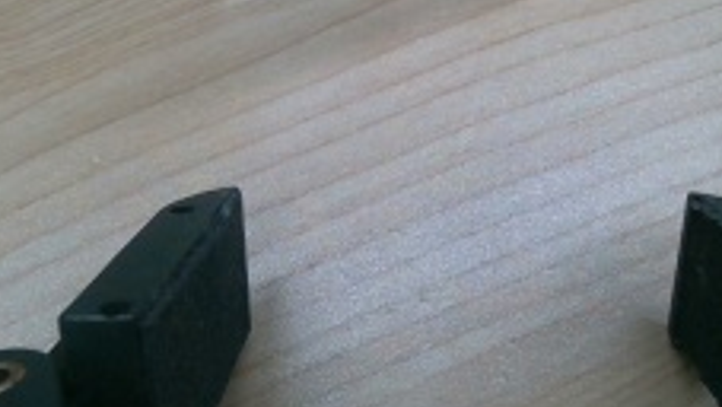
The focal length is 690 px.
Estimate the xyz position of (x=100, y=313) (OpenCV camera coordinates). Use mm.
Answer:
(-28, 12, 75)

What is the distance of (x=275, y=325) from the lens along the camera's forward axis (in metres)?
0.152

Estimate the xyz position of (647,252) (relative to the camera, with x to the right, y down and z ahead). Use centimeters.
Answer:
(6.7, 1.2, 15.9)

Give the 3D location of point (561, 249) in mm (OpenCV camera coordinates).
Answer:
(47, 11, 160)

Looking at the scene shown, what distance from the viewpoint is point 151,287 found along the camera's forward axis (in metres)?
0.080

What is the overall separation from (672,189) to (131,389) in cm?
13.7

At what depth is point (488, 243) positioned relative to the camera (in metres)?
0.162

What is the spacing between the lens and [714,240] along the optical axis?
0.098 m

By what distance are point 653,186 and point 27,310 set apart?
0.490ft

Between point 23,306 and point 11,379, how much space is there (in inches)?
3.75

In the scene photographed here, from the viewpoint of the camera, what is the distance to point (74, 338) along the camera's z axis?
7.5 centimetres

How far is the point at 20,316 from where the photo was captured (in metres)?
0.157

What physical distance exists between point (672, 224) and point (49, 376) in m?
0.140

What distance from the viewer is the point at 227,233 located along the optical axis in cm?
10.4

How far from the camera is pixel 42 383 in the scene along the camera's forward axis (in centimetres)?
7.1

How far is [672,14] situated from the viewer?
186 mm
